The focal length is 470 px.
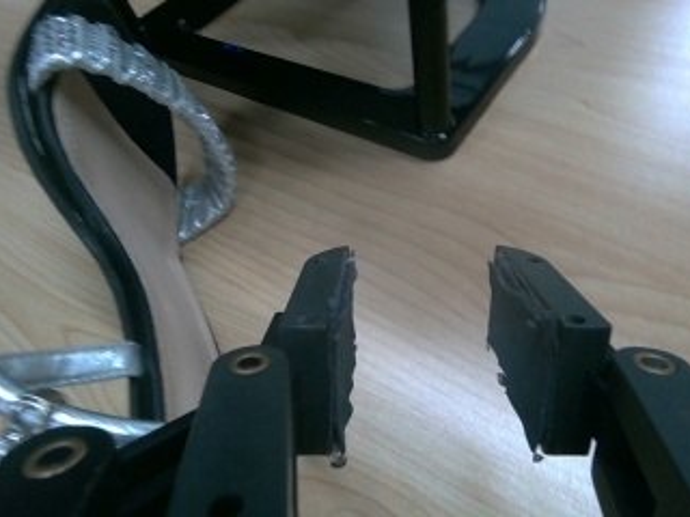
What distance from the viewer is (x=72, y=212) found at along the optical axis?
0.17m

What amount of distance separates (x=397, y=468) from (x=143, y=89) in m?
0.17

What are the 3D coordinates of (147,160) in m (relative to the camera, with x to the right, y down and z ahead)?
(-0.096, -0.048, 0.236)

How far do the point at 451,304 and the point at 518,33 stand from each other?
17.4 centimetres

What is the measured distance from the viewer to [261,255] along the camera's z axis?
22.6cm

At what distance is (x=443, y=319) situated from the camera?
7.46 inches

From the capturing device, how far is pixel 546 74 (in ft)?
0.83

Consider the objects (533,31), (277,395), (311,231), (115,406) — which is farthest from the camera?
(533,31)

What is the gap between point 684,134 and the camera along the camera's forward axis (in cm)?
21.3

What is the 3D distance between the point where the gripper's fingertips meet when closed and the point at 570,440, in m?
0.05

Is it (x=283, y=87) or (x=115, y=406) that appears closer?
(x=115, y=406)

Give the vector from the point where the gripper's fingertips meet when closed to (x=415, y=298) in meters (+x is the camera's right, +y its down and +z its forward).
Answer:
(0.012, 0.011, 0.086)

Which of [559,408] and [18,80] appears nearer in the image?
[559,408]

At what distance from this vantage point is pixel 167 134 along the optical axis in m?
0.25

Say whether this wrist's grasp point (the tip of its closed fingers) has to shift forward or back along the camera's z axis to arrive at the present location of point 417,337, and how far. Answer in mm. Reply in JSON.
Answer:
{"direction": "forward", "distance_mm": 76}

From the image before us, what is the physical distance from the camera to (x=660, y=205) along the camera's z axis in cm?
19.6

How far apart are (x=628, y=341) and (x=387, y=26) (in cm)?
24.3

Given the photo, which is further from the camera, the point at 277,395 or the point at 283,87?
the point at 283,87

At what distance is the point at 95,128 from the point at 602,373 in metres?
0.21

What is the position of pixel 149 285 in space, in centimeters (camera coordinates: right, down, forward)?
(-6.6, 0.9, 16.6)

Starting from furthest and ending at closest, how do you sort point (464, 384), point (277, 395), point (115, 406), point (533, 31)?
point (533, 31), point (115, 406), point (464, 384), point (277, 395)

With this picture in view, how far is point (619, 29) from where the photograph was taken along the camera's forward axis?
263 millimetres

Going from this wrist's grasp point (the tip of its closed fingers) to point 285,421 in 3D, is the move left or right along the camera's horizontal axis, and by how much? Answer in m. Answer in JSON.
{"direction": "left", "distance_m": 0.025}

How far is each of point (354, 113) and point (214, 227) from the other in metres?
0.10

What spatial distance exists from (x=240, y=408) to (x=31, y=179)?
29.6 centimetres

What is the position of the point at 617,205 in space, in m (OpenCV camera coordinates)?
(0.122, -0.024, 0.200)

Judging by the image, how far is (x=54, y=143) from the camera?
0.574 ft
